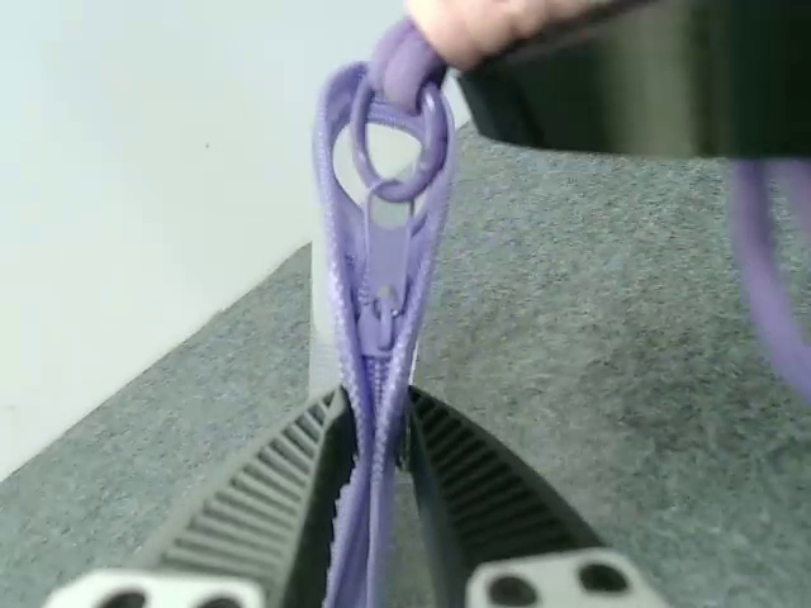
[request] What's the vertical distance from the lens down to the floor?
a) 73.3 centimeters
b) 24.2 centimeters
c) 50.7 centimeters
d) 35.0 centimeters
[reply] b
